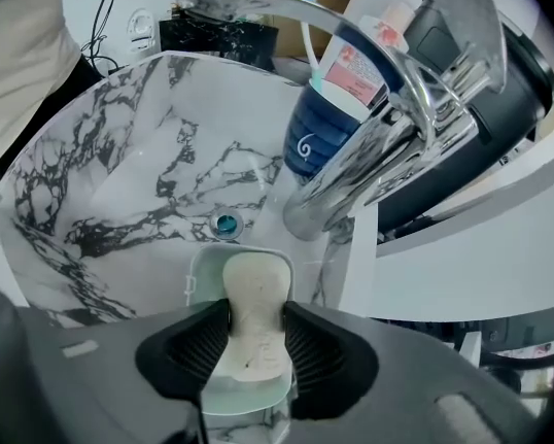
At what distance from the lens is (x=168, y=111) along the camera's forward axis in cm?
28.1

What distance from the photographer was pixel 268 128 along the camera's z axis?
0.298 meters

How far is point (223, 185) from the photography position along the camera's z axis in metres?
0.291

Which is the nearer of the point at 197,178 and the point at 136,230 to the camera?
the point at 136,230

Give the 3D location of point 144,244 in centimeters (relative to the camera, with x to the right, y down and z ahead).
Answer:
(-21.5, 3.6, 20.0)

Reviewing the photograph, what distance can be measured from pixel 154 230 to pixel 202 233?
0.083m

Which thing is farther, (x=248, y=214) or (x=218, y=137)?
(x=218, y=137)

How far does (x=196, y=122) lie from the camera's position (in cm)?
31.5

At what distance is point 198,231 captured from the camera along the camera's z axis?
24.4 centimetres

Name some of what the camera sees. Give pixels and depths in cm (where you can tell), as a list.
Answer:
- blue cup [318,138]: 13.6 cm
- drain [227,224]: 26.8 cm
- chrome faucet [391,123]
- pale green soap dish [198,270]

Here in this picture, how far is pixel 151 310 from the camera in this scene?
0.172 m

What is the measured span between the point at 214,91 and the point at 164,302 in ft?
1.311

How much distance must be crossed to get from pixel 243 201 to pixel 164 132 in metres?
0.263

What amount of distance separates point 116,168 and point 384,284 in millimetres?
735

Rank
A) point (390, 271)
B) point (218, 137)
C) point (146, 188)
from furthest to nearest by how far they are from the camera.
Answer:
1. point (390, 271)
2. point (218, 137)
3. point (146, 188)

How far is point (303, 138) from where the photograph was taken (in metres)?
0.145

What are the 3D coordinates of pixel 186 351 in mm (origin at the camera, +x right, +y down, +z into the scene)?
(-43, 66, 56)

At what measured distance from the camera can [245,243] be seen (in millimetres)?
267
